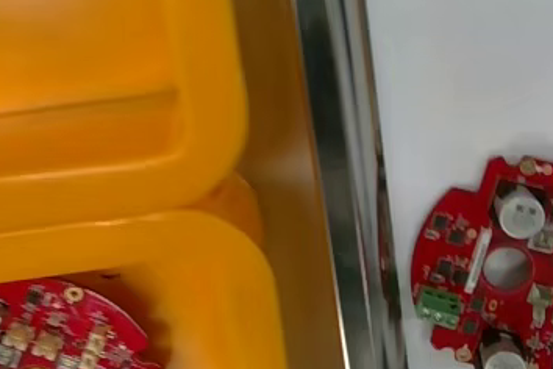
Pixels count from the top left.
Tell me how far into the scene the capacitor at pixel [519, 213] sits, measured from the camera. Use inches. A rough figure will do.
9 in
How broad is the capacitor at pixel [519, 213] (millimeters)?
16 mm
